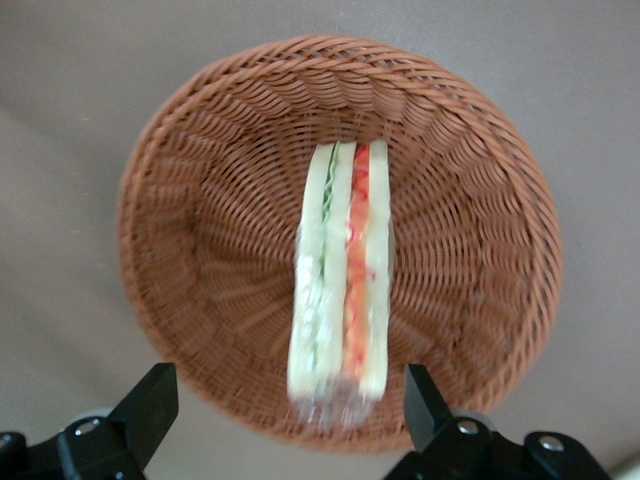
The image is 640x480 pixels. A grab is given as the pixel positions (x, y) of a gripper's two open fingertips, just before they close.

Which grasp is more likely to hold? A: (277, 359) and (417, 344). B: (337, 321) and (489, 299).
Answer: A

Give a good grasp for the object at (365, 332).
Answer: [[273, 317], [415, 325]]

